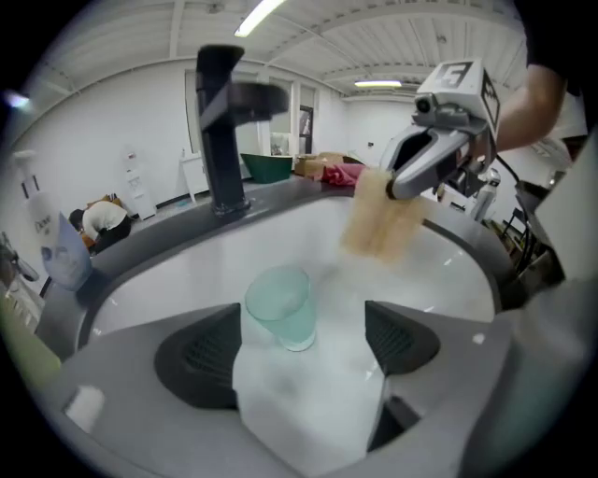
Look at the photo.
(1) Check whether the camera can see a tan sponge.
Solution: Yes.
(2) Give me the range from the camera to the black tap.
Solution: Around 0.13 m.
